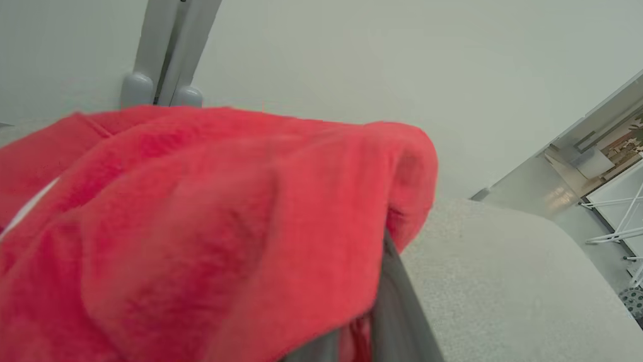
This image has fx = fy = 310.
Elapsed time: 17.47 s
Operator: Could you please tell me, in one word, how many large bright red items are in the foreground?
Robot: One
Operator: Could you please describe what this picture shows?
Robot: A folded red fabric item lies around a grey gripper finger above a pale surface, with a white panel behind it and white metal frames on the floor at the right.
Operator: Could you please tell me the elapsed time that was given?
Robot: 17.47 s
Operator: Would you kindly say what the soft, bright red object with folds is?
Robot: A piece of red fabric
Operator: From the camera, how far is the spot at (462, 256) in centimeters? Digits only.
Robot: 32.9
